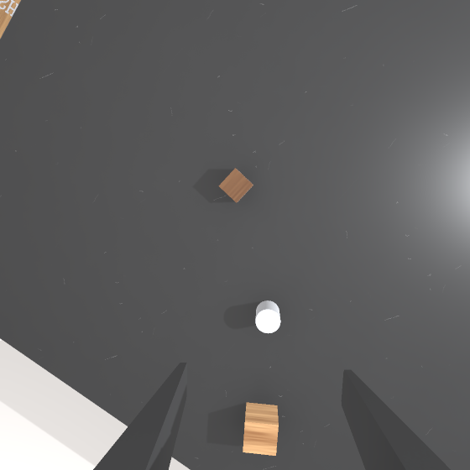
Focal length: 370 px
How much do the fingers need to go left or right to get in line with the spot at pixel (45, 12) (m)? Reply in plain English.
The sideways correction needed to align the end effector with the spot at pixel (45, 12) is 0.183 m to the left.
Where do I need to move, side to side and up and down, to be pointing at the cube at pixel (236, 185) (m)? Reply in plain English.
Aiming the tool tip at the cube at pixel (236, 185) without moving forward requires 0.016 m to the left and 0.079 m up.
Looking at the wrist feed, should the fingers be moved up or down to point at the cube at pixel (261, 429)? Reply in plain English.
Judging by the wrist camera, the tool tip reaches alignment with the cube at pixel (261, 429) by moving down.
